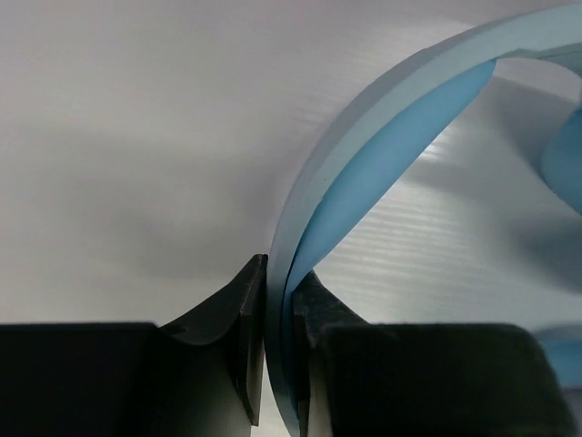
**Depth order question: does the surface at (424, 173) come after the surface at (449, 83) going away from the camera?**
Yes.

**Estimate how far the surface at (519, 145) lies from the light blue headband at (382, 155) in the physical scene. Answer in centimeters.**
Estimated: 11.2cm.

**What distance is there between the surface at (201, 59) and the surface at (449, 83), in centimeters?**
Roughly 10.7cm in a straight line.

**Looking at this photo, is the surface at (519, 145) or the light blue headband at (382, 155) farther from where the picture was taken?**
I'd go with the surface at (519, 145).

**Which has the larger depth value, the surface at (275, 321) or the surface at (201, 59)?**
The surface at (201, 59) is further away.

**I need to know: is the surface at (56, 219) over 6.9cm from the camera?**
Yes.

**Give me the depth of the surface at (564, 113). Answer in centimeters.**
Close to 16.3cm.

